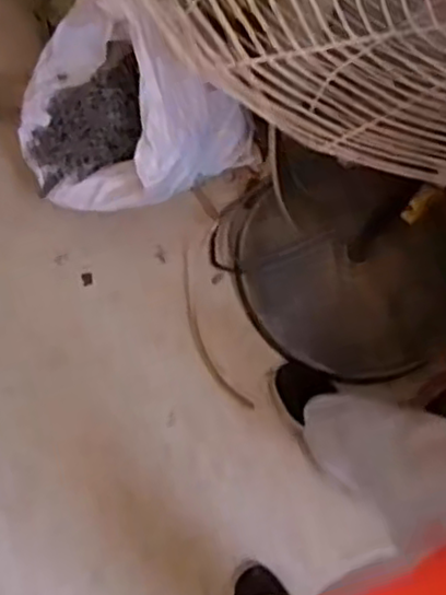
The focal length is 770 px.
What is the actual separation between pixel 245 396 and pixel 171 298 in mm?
251

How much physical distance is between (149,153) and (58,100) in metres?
0.266

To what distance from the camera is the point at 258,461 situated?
4.894ft

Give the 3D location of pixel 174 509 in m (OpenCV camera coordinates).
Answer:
(-0.091, 0.375, 1.482)

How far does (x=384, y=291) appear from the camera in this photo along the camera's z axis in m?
1.535

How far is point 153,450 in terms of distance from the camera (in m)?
1.507

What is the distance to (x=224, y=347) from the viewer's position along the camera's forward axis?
1.571m

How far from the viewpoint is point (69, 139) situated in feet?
4.838

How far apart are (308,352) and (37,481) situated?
0.563 metres

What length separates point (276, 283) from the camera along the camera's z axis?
157.8cm

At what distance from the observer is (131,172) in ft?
4.720

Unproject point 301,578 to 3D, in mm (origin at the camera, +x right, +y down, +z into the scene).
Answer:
(129, 464, 1419)

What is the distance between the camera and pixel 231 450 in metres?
1.500

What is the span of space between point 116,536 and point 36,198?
678 mm

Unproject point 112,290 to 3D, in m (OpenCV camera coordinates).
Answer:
(-0.231, -0.018, 1.603)

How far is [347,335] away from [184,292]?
33.7 centimetres

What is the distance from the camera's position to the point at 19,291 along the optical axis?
1584 mm

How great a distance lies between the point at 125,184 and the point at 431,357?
0.698 meters
